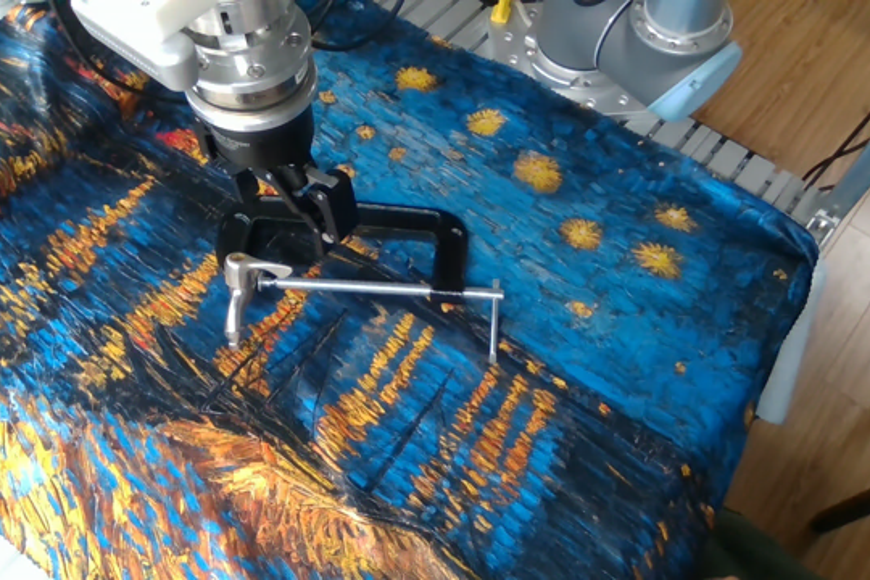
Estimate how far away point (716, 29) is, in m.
0.81
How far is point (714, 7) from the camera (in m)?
0.77
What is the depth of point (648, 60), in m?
0.85
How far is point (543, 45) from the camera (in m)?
0.99
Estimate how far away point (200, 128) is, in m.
0.59
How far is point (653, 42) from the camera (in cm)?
83.2
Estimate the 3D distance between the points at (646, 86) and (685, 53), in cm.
6.8
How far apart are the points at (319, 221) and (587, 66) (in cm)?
55.2
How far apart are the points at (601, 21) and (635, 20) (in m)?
0.06
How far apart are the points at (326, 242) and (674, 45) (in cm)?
47.6
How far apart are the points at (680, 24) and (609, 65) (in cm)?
12.5
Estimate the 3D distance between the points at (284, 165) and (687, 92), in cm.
52.6
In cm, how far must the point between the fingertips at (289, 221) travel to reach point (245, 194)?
4.5
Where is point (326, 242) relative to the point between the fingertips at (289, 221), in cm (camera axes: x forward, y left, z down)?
-3.8, -3.7, 2.1
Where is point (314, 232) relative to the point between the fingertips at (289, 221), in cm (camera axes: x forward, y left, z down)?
-4.9, -3.0, 1.4
